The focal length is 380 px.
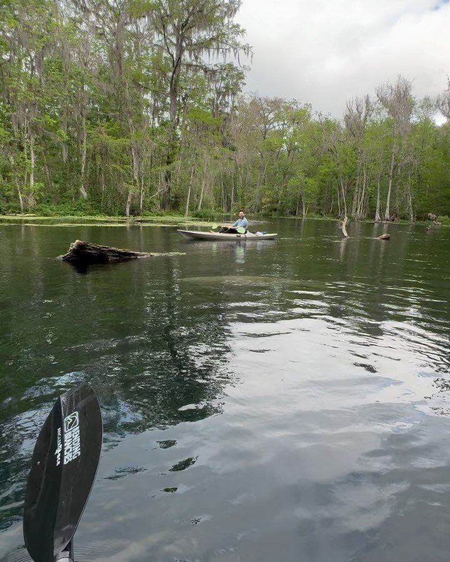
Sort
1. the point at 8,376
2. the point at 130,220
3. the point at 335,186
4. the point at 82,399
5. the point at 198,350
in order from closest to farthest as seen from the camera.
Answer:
the point at 82,399 → the point at 8,376 → the point at 198,350 → the point at 130,220 → the point at 335,186

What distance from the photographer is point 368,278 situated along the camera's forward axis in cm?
1052

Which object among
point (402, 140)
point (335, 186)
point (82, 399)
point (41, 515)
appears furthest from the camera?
point (335, 186)

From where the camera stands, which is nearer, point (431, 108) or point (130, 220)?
point (130, 220)

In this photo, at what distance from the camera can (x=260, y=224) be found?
123 ft

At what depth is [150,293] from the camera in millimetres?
7984

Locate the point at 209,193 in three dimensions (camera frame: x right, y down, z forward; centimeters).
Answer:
(-174, -961, 4103)

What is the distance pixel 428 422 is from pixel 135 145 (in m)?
28.5

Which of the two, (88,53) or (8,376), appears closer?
(8,376)

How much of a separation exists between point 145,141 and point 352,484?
29159mm

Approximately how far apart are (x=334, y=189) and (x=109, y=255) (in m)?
52.2

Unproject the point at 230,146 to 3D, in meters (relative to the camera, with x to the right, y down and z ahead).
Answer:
(0.52, -11.75, 32.72)

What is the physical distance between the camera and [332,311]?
23.6 feet

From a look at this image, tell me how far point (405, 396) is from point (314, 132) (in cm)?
5460

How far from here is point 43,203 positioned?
3044cm

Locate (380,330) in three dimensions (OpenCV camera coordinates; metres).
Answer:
(2.55, 0.81, 6.13)

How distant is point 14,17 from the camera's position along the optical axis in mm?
23312

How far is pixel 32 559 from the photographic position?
2.00 m

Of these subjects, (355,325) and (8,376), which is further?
(355,325)

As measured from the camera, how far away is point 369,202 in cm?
5688

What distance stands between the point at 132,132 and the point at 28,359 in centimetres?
2698

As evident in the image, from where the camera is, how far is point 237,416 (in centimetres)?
353

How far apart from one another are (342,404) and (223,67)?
32.7 metres
